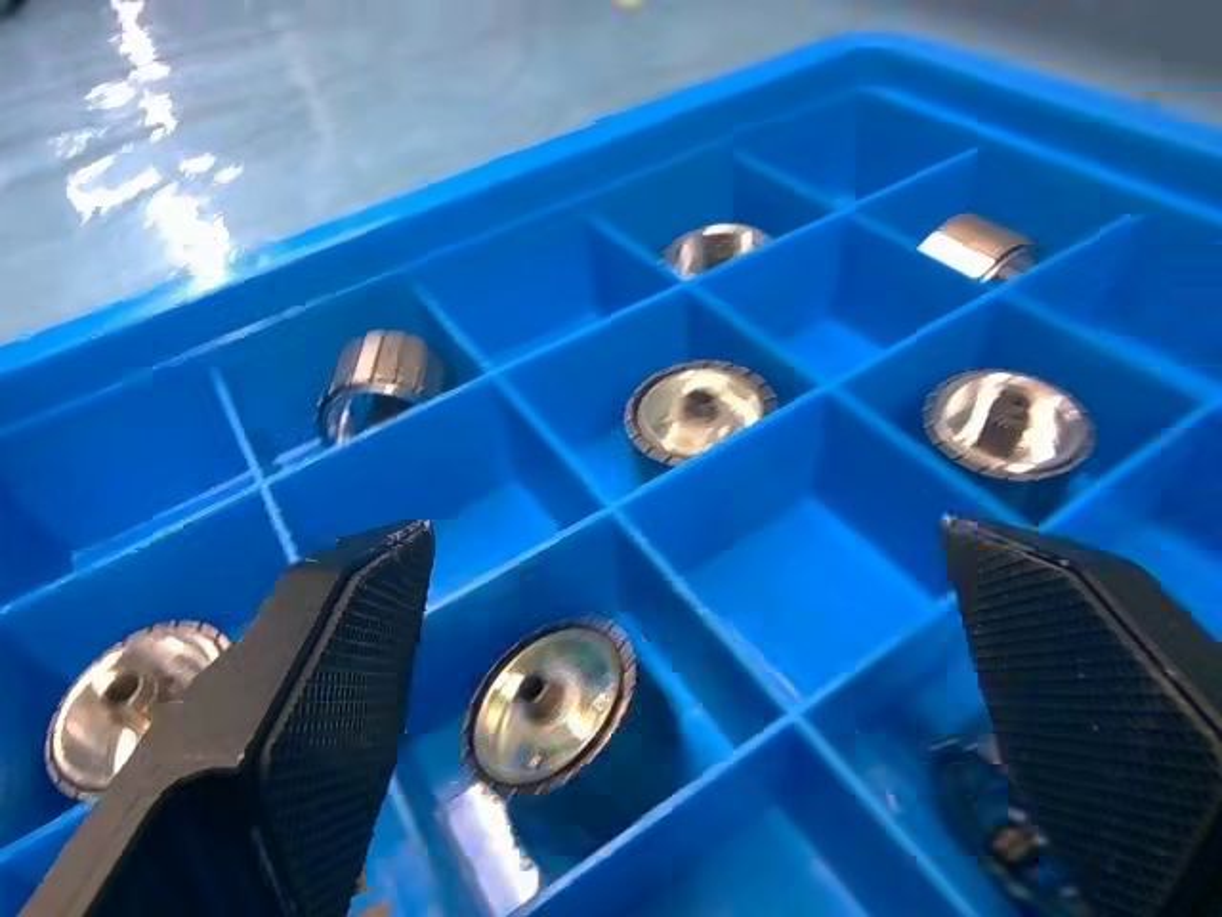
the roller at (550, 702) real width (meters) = 0.034
